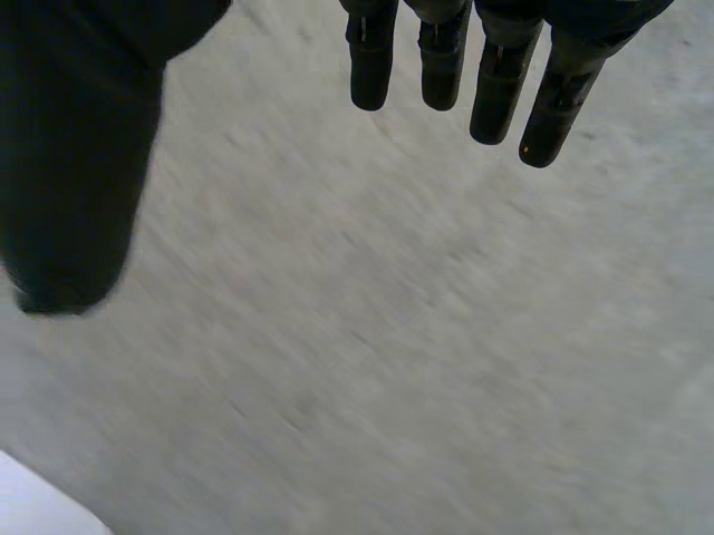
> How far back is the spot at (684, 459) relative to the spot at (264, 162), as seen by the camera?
7.8 inches.
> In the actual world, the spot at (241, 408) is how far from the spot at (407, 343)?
9.2 inches.
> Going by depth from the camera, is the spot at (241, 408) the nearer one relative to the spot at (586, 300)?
Yes.
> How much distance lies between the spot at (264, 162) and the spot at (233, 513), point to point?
18.1 inches.
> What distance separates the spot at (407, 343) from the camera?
23.6 inches.
